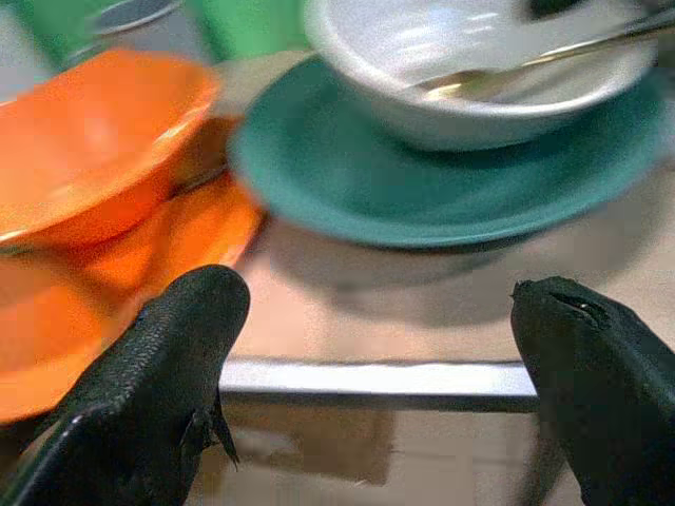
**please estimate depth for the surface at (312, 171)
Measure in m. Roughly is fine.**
0.25

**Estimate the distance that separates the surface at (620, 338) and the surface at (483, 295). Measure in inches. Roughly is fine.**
5

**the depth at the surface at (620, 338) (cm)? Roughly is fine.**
7

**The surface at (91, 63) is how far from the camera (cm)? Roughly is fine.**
31

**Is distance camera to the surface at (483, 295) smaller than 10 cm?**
no

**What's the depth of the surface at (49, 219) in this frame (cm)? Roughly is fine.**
19

